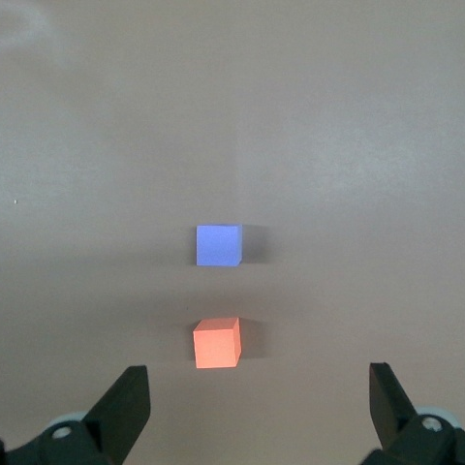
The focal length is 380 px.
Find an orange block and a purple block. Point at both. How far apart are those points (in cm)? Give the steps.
Orange block: at (216, 343), depth ≈ 57.2 cm
Purple block: at (219, 245), depth ≈ 55.3 cm
Difference across the image ≈ 15.0 cm
Depth difference = 57.2 - 55.3 = 1.9 cm
Straight-line distance = √(difference across the image² + depth difference²) = √(15.0² + 1.9²) = 15.1 cm
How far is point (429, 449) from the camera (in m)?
0.094
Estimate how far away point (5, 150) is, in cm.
60.3
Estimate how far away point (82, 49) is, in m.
0.584
